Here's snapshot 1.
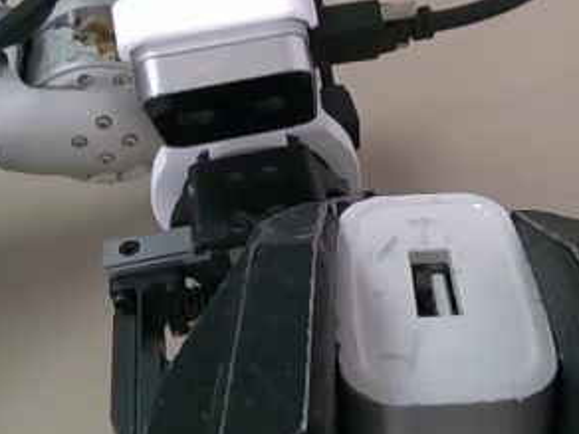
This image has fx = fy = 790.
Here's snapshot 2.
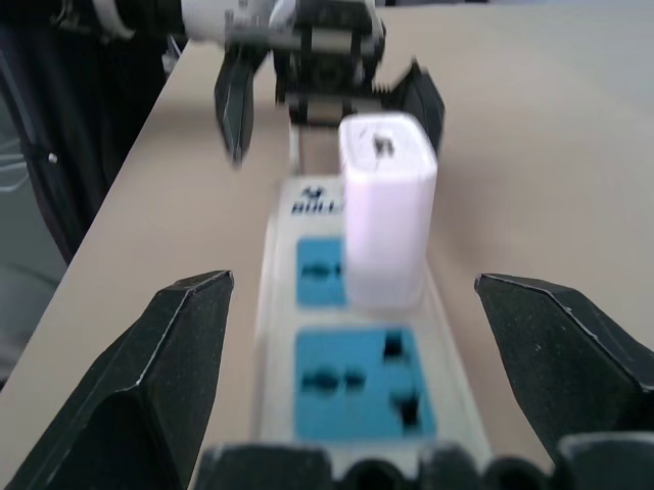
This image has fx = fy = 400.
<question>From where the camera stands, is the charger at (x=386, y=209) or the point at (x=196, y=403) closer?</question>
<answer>The point at (x=196, y=403) is nearer the lens.</answer>
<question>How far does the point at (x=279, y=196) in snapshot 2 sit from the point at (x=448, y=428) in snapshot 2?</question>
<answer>11.3 centimeters</answer>
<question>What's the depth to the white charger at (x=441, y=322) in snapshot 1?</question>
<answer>About 7.9 centimeters from the camera.</answer>
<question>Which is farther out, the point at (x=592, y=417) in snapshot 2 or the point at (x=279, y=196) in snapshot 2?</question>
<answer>The point at (x=279, y=196) in snapshot 2, by depth.</answer>
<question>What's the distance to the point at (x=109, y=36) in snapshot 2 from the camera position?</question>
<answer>Looks like 25.5 centimeters.</answer>
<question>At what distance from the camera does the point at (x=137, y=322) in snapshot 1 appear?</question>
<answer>Looks like 21.7 centimeters.</answer>
